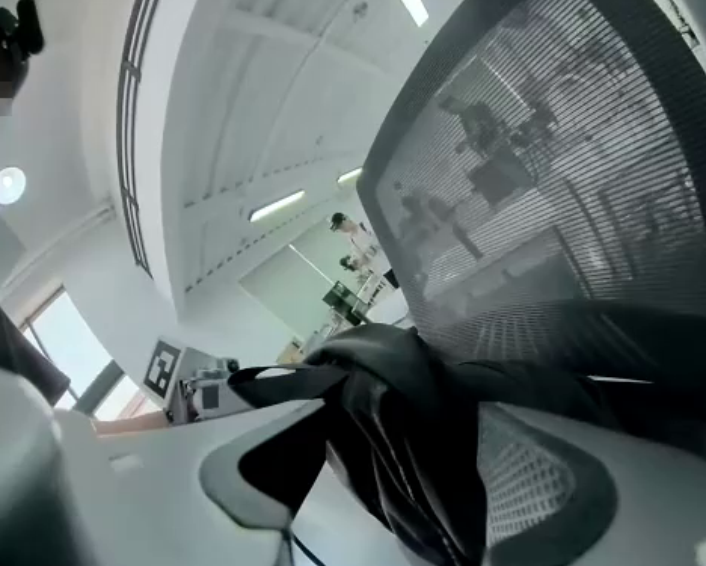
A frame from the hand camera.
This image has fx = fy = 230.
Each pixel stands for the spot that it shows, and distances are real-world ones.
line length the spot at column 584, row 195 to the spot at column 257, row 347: 4.5 meters
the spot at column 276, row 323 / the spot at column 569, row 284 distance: 4.6 meters
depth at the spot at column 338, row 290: 4.9 meters
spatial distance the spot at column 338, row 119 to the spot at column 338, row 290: 3.2 meters
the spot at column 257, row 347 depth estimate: 4.0 meters
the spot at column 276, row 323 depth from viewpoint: 4.4 meters
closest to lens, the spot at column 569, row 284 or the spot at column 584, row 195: the spot at column 584, row 195
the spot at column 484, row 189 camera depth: 0.2 meters
